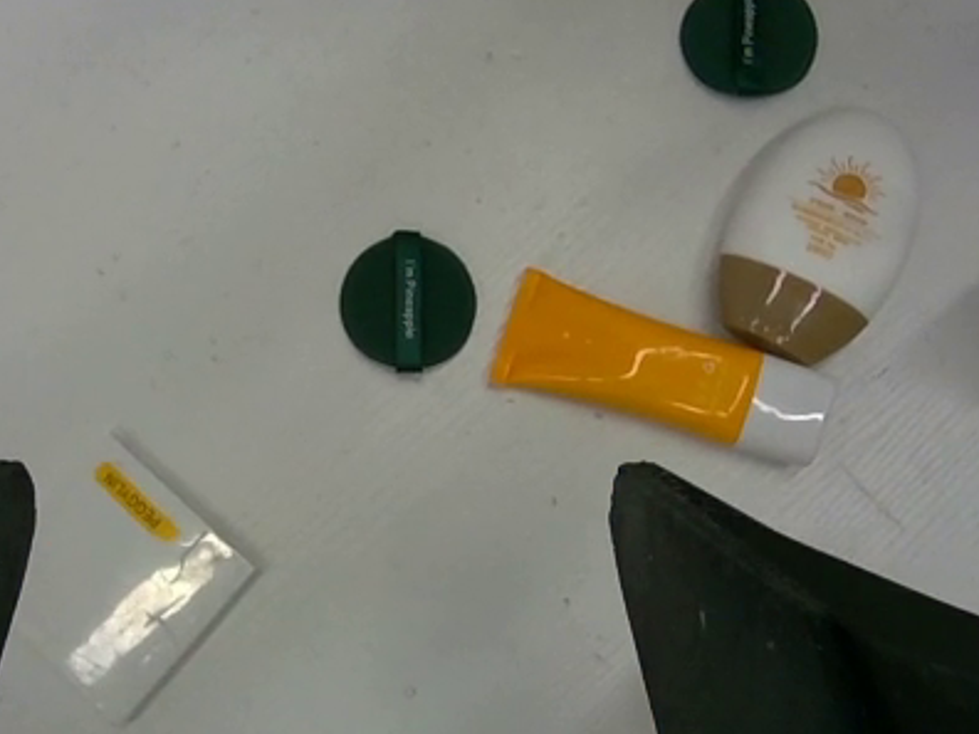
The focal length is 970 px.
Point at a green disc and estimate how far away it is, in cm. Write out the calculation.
Location: (406, 302)
Opposite edges: (352, 265), (463, 339)
Size in the image = sqrt((463 - 352)**2 + (339 - 265)**2) = 133 px
Real size ~ 5.1 cm
Depth = focal length * real size / size in the image = 970 * 5.1 / 133 = 37.2 cm
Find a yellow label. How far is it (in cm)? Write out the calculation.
Location: (110, 475)
Opposite edges: (100, 465), (175, 540)
Size in the image = sqrt((175 - 100)**2 + (540 - 465)**2) = 106 px
Real size ~ 4.0 cm
Depth = focal length * real size / size in the image = 970 * 4.0 / 106 = 36.6 cm
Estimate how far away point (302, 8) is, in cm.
39.3
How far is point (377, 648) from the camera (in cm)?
34.9
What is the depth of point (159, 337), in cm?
37.5
